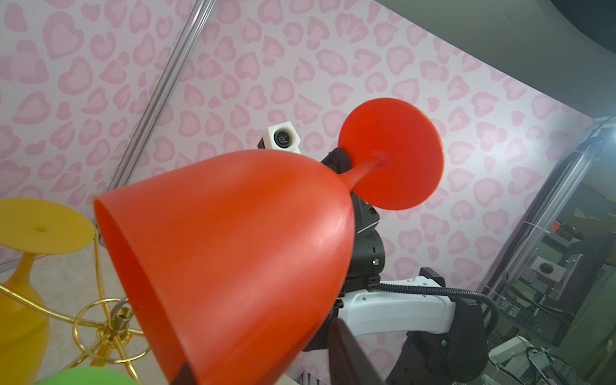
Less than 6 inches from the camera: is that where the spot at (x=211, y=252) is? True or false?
True
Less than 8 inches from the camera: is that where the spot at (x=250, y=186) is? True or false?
True
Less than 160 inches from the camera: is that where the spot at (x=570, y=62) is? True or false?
True
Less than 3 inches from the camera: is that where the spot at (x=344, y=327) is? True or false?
False
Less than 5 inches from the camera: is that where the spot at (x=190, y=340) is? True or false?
True
